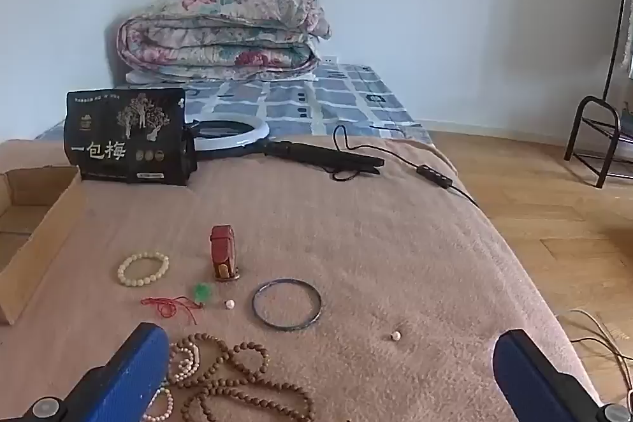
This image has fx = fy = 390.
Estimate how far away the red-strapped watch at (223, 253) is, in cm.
41.8
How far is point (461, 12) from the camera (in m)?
1.650
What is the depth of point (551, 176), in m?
1.600
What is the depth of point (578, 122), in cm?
171.4
